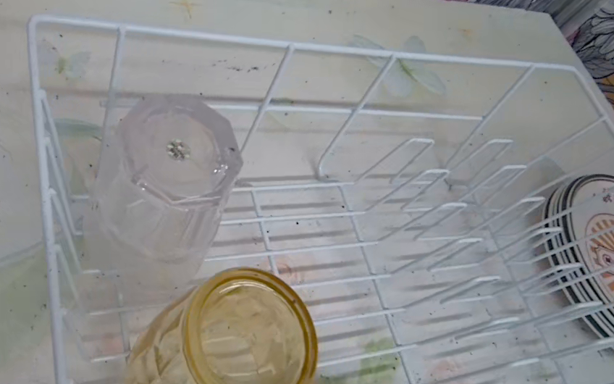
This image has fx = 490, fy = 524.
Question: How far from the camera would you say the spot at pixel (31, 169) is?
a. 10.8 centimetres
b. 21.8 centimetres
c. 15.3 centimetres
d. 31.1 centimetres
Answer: d.

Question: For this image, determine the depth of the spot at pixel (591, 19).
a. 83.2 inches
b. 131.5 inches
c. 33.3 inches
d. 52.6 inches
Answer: c.

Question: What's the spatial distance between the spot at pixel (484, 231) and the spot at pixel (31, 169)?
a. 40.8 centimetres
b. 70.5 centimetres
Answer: a.

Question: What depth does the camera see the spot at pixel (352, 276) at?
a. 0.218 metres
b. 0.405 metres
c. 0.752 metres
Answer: b.

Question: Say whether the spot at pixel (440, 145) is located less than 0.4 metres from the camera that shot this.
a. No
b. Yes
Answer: a.

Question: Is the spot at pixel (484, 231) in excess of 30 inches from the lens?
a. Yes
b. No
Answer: b.

